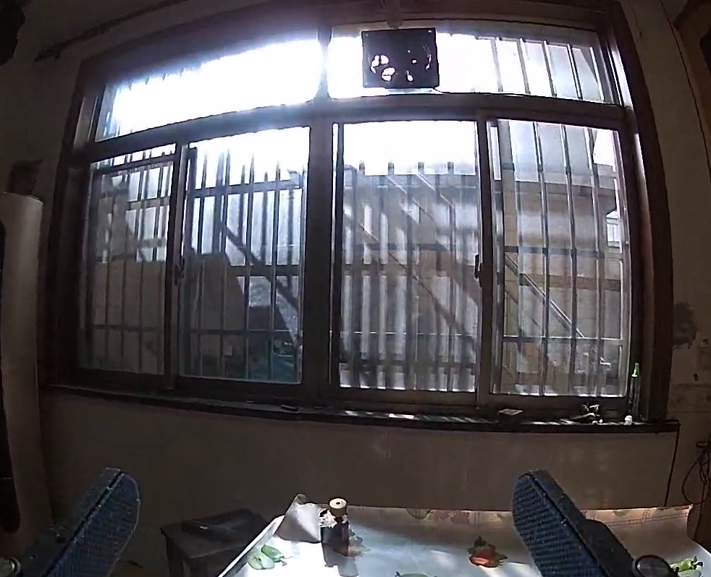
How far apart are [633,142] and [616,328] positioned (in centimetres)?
73.4

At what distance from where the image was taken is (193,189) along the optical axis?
5.983 feet

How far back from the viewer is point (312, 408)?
1560 millimetres

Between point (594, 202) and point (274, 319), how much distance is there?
133.7 centimetres

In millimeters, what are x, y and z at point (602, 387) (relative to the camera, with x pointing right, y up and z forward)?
(932, -341, 1454)

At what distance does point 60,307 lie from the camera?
5.931 ft

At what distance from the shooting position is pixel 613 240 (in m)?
1.49

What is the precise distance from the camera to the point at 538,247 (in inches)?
60.76

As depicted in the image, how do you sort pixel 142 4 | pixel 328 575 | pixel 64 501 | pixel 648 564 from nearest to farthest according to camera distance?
pixel 648 564
pixel 328 575
pixel 64 501
pixel 142 4

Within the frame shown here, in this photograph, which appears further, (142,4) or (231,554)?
(142,4)

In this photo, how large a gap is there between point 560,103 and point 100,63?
7.286 ft

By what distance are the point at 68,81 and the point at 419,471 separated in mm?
2590

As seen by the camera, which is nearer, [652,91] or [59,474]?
[652,91]

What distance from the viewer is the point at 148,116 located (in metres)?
1.91

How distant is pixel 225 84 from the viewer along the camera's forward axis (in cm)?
183.7

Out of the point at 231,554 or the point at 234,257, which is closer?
the point at 231,554

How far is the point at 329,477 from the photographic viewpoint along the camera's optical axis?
57.56 inches

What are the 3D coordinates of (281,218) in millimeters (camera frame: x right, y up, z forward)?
(-291, 284, 1744)

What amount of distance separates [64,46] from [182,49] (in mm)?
837

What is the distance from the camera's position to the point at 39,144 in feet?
6.16

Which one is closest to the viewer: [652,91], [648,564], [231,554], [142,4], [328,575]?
[648,564]

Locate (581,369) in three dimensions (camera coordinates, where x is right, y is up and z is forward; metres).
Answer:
(0.841, -0.278, 1.478)

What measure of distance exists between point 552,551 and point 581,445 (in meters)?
1.51
